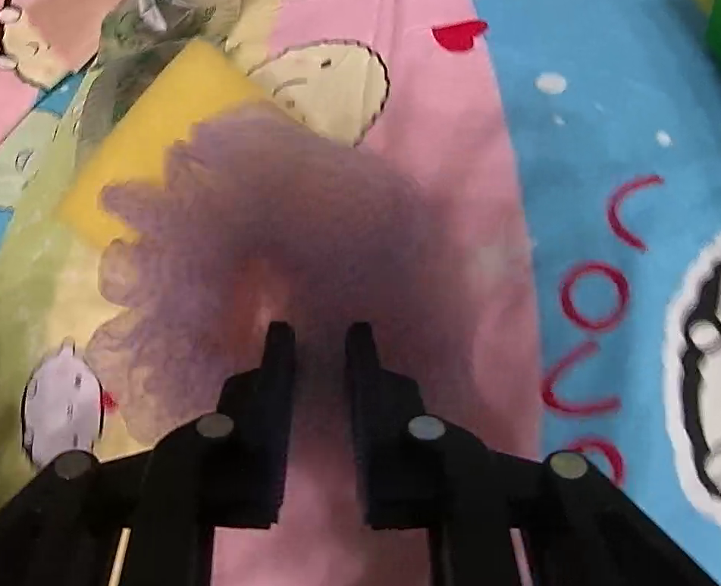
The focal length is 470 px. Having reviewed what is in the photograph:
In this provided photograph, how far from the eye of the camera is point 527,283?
0.469ft

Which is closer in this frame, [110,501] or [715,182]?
[110,501]

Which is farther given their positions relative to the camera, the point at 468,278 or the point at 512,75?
the point at 512,75

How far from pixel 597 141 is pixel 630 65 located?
0.046m

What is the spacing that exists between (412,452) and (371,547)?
0.227 feet

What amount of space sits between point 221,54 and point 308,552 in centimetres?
18.3

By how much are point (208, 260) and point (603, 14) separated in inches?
8.00

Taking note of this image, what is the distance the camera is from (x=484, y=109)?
17.1cm

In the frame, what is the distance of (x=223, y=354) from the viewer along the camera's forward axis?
0.143m

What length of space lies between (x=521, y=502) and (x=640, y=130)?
0.464 ft

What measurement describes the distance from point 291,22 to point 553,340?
229 millimetres

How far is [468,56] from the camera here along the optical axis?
0.184m

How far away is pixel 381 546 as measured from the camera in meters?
0.128

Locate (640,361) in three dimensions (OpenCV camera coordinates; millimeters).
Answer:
(84, 24, 122)

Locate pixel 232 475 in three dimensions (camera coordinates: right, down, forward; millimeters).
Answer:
(-22, 33, 76)

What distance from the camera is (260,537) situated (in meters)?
0.141

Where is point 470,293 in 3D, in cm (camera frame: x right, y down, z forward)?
(3.6, 0.1, 14.9)

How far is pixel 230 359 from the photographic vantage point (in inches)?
5.63

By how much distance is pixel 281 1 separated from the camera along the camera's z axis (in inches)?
10.17

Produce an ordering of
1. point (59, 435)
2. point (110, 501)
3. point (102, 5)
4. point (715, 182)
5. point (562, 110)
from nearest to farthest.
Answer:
point (110, 501)
point (715, 182)
point (562, 110)
point (59, 435)
point (102, 5)

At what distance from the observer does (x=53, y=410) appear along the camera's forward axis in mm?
193

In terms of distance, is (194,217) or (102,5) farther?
(102,5)

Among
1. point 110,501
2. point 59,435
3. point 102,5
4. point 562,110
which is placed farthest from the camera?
point 102,5
